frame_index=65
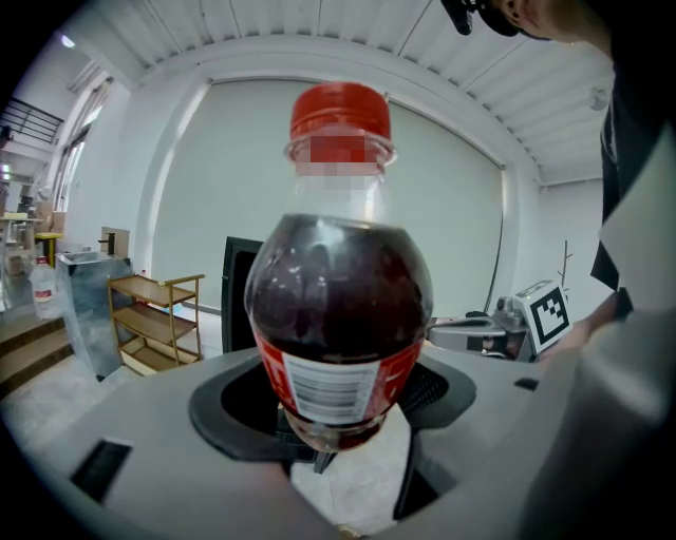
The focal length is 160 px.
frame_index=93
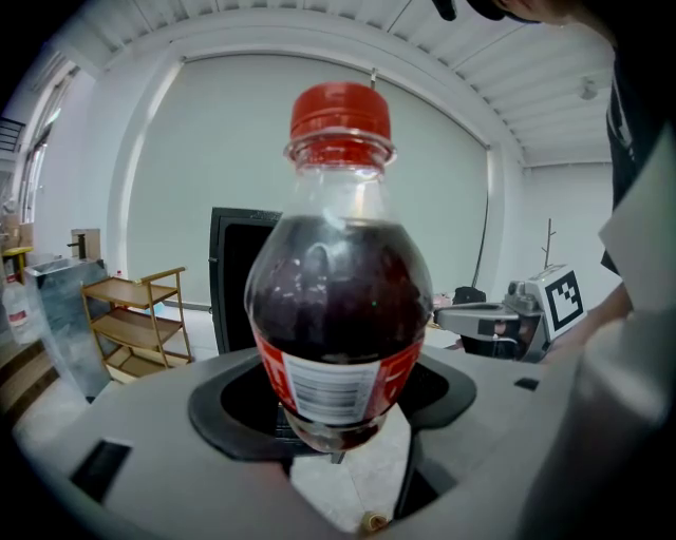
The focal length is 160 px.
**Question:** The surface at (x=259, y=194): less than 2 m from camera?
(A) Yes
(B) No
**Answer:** (A)

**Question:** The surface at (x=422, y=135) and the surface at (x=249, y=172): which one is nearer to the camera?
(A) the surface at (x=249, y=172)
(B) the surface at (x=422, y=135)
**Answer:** (A)

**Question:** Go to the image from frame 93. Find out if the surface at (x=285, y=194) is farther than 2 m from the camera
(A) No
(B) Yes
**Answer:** (A)

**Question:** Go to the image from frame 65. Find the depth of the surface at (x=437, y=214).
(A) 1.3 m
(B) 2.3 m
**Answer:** (A)

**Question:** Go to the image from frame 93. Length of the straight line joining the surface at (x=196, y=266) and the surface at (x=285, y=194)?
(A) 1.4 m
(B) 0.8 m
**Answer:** (B)

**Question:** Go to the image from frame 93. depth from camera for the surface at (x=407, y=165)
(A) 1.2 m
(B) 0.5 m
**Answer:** (A)

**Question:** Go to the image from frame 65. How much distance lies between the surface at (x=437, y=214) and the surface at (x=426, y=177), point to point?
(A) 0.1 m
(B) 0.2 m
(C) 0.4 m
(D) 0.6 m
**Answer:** (C)

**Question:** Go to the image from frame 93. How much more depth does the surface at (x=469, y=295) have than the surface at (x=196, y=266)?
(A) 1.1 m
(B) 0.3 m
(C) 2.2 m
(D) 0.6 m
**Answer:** (D)

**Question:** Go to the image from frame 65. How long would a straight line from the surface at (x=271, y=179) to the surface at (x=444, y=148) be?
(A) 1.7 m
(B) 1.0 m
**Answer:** (A)

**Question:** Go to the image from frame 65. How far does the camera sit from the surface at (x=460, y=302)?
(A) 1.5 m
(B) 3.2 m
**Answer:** (A)

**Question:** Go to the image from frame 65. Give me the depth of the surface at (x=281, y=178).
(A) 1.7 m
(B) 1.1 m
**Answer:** (B)

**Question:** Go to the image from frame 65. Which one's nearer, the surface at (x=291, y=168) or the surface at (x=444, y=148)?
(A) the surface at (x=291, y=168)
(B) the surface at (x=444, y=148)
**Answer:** (A)

